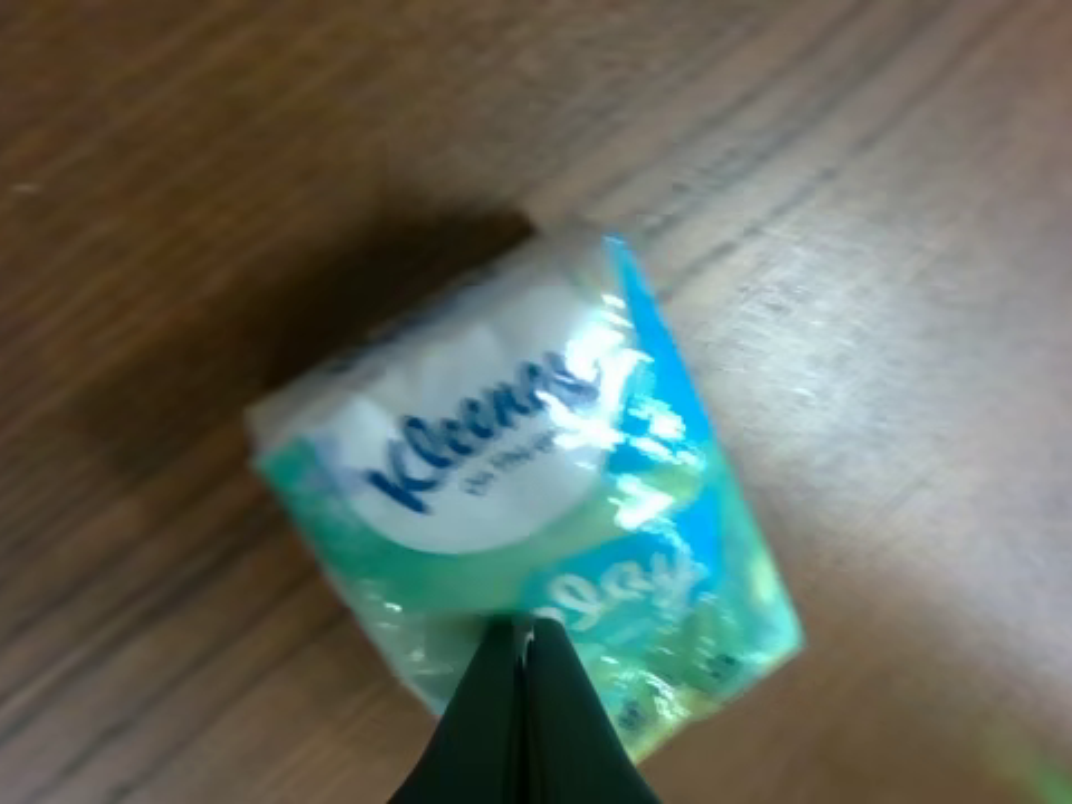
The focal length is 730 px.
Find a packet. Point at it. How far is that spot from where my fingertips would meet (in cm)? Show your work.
Where the fingertips would meet: pixel (524, 660), depth ≈ 9.5 cm
Packet: pixel (492, 461), depth ≈ 8.6 cm
Forward = object depth - fingertip depth = 8.6 - 9.5 = -0.9 cm
Right of the fingertips ≈ -0.4 cm
Down from the fingertips ≈ -2.7 cm
Straight-line distance = √(forward² + right² + down²) = √((-0.9)² + (-0.4)² + (-2.7)²) = 2.9 cm
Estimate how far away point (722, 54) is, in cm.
11.4
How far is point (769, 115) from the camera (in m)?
0.12
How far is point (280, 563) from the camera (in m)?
0.11
